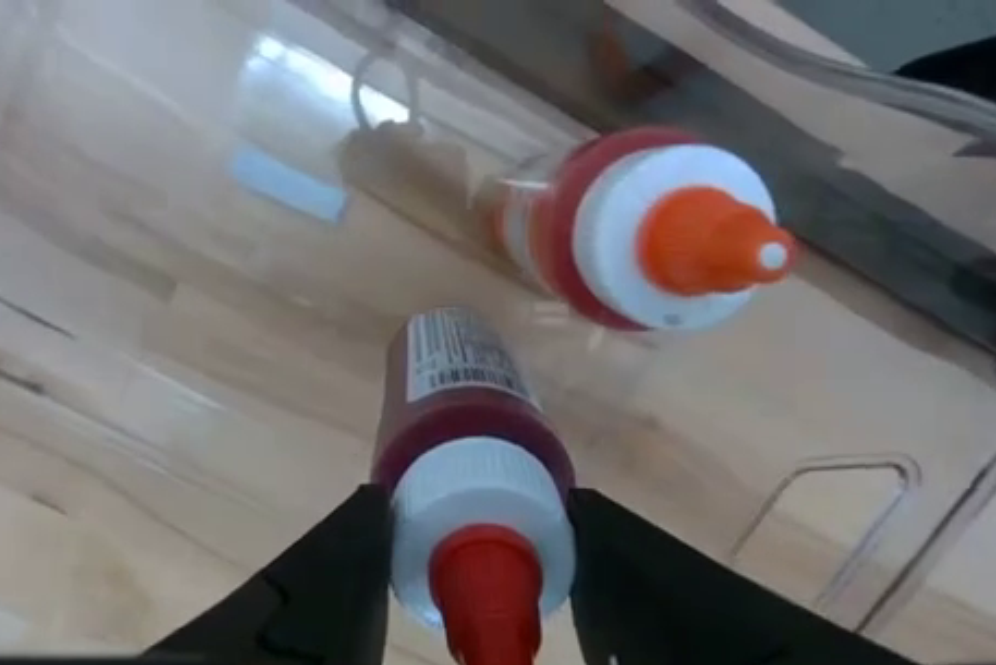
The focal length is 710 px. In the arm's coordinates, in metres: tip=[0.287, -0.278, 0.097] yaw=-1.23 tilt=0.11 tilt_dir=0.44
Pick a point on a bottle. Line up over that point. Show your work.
Bottle: pixel (471, 465)
Going straight down, the gripper lands at: (481, 516)
Error right in the picture ≈ -0.003 m
Error up in the picture ≈ 0.010 m
Picture right, in the arm's axes = (cos(yaw), sin(yaw)) = (cos(-1.23), sin(-1.23)) = (0.334, -0.942)
Picture up, in the arm's axes = (-sin(yaw), cos(yaw)) = (0.942, 0.334)
Move = error right × picture right + error up × picture up = -0.003 × (0.334, -0.942) + 0.010 × (0.942, 0.334) = (0.008, 0.006) m
Target = tip + move = (0.287, -0.278) + (0.008, 0.006) = (0.295, -0.272) m
Length of the move = √(0.008² + 0.006²) = 0.010 m
Lined up to begin with (within 0.02 m)? 0.010 < 0.02, so yes
